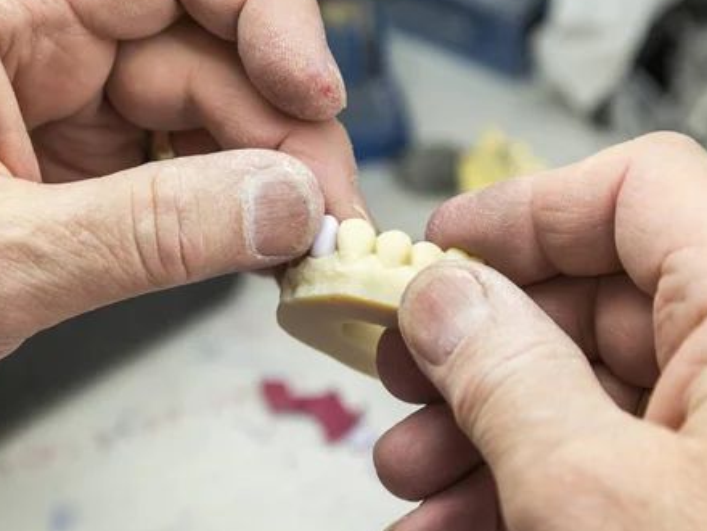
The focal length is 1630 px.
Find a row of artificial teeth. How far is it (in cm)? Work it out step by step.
Location: (375, 243)
Edges: (317, 235), (479, 261)
Size in the image = √((479 − 317)² + (261 − 235)²) = 164 px
True size ≈ 3.2 cm
Depth = focal length × true size / size in the image = 1630 × 3.2 / 164 = 31.8 cm
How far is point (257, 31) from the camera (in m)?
0.331
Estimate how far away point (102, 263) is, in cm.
30.5
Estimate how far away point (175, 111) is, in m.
0.358
